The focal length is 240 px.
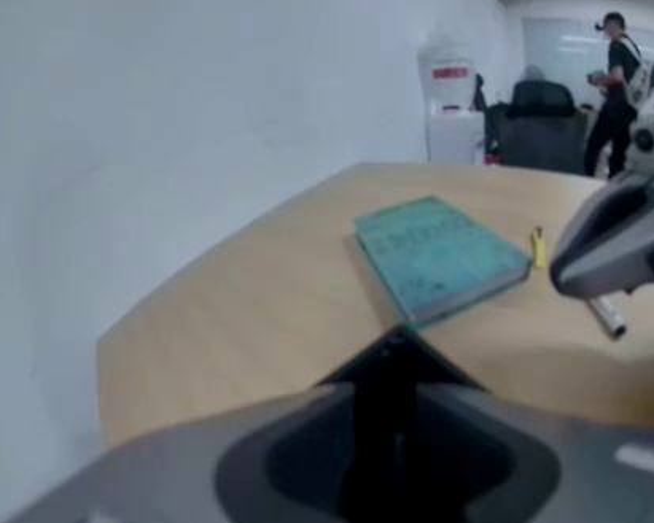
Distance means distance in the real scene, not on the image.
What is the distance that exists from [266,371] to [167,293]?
371 millimetres

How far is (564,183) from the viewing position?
38.5 centimetres

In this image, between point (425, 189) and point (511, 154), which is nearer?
point (425, 189)

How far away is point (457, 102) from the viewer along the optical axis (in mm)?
1057

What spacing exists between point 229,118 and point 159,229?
1.045ft

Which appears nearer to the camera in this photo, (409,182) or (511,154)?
(409,182)

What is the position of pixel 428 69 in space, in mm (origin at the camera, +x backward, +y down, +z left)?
(-1018, -1059, -495)

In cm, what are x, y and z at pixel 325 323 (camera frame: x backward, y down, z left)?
(-29.5, 7.7, 0.3)

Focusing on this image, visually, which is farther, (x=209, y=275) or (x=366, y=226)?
(x=209, y=275)

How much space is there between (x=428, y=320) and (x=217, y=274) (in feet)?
1.38

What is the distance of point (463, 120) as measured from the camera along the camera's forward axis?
1.05 meters

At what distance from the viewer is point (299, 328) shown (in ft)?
0.99

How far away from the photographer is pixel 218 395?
258 millimetres

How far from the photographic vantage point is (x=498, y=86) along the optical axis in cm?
221.5

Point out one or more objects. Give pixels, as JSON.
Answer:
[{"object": "person", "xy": [611, 75]}]

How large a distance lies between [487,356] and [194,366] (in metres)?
0.36

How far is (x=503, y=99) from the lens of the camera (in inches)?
87.48

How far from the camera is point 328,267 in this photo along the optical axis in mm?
387
